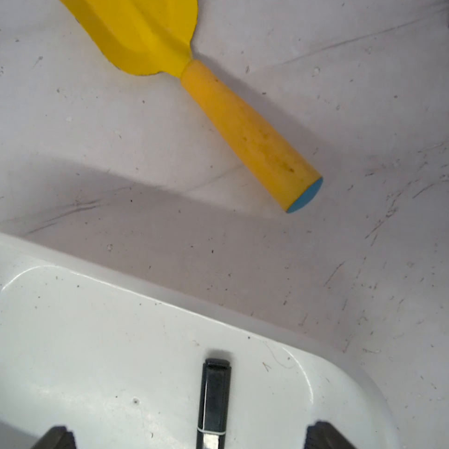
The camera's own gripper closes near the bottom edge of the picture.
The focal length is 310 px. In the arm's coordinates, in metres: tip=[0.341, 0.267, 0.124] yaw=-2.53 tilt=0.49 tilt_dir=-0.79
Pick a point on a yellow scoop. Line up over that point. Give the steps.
Yellow scoop: pixel (138, 23)
Going straight down, the gripper lands at: (203, 353)
Error right in the picture ≈ -0.042 m
Error up in the picture ≈ 0.192 m
Picture right, in the arm's axes = (cos(yaw), sin(yaw)) = (cos(-2.53), sin(-2.53)) = (-0.819, -0.574)
Picture up, in the arm's axes = (-sin(yaw), cos(yaw)) = (0.574, -0.819)
Move = error right * picture right + error up * picture up = -0.042 * (-0.819, -0.574) + 0.192 * (0.574, -0.819) = (0.145, -0.133) m
Goal = tip + move = (0.341, 0.267) + (0.145, -0.133) = (0.486, 0.134) m
Distance to move = sqrt(0.145^2 + (-0.133)^2) = 0.197 m
Lined up already (within 0.02 m)? 0.197 >= 0.02, so no
